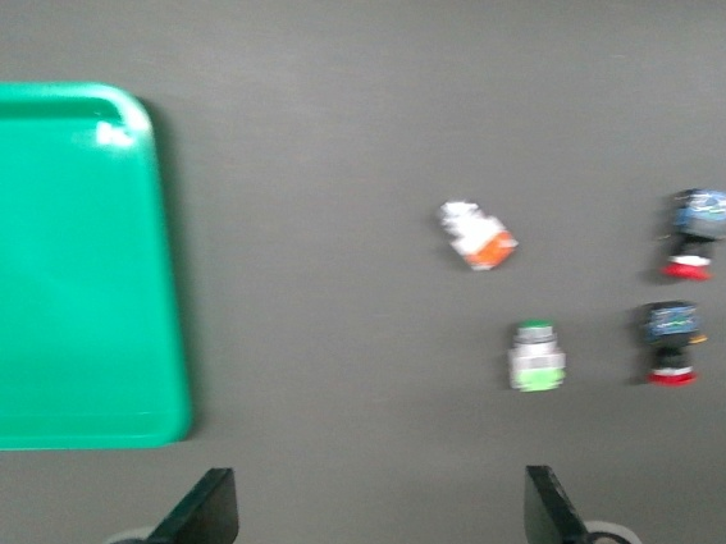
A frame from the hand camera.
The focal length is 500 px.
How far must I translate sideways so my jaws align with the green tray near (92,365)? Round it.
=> Left by 31 centimetres.
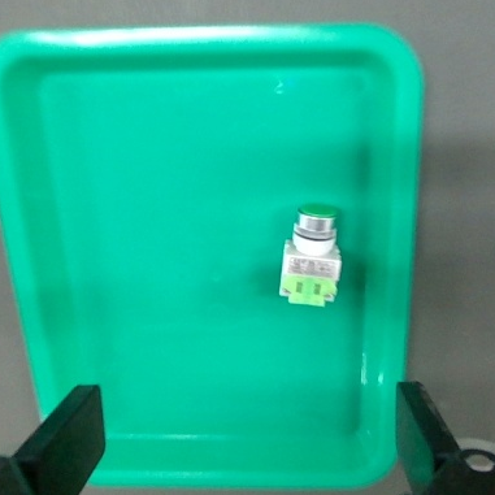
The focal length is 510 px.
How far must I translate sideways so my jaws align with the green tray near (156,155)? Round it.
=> Left by 7 centimetres.
